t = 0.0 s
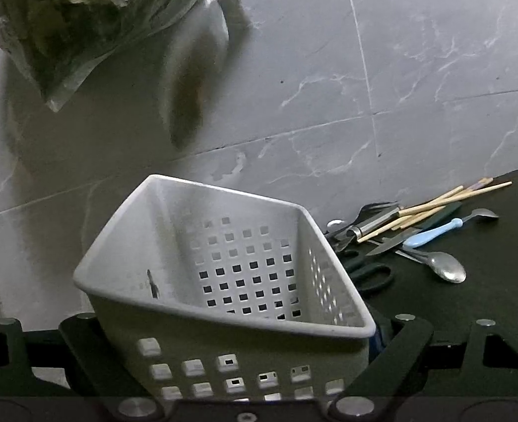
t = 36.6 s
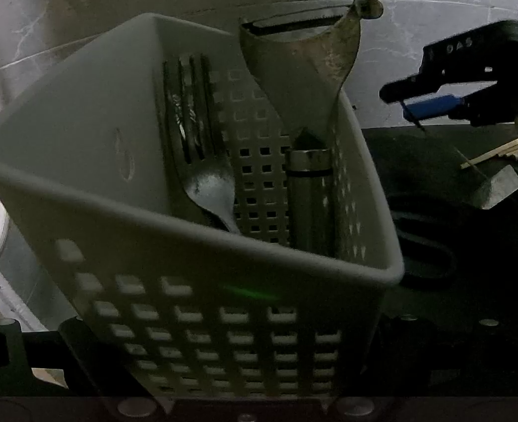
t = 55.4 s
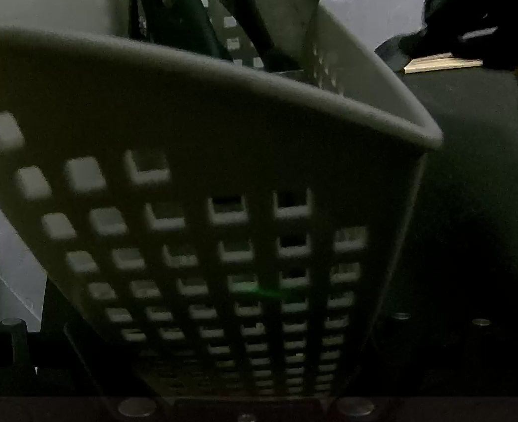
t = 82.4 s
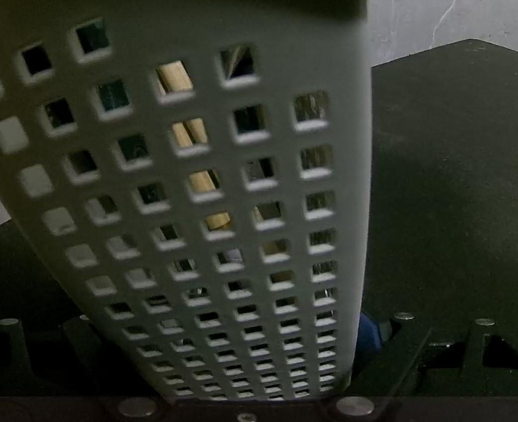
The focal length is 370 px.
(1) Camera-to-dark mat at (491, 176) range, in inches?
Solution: 7.3
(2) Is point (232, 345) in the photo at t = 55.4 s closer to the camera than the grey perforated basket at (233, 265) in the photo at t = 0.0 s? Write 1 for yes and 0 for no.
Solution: 1
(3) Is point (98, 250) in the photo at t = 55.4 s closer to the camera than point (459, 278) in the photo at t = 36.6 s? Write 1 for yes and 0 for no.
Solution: 1
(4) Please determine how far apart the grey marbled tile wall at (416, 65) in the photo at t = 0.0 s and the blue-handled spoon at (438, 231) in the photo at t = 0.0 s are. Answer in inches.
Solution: 8.7
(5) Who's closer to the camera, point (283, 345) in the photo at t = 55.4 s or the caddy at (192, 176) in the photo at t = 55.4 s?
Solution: caddy at (192, 176) in the photo at t = 55.4 s
